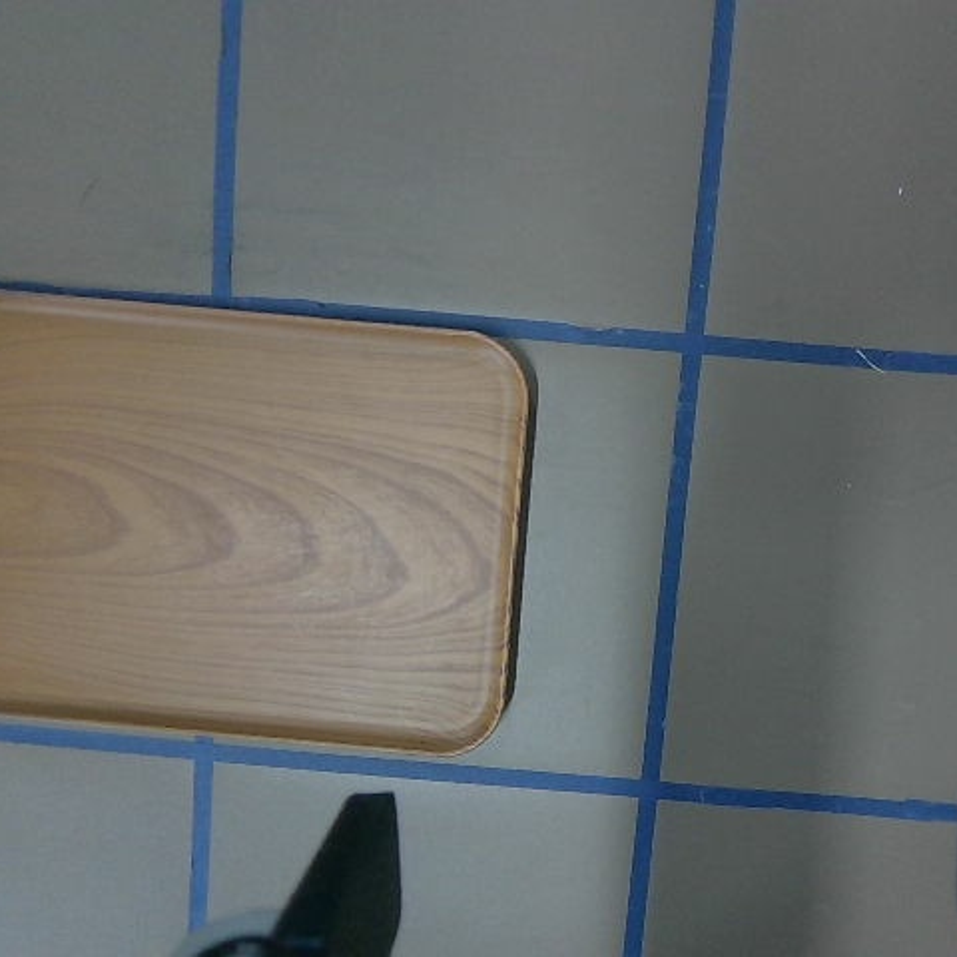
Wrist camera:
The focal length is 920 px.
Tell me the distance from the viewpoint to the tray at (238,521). 0.487 m.
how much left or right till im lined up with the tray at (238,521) Left: 0.206 m.
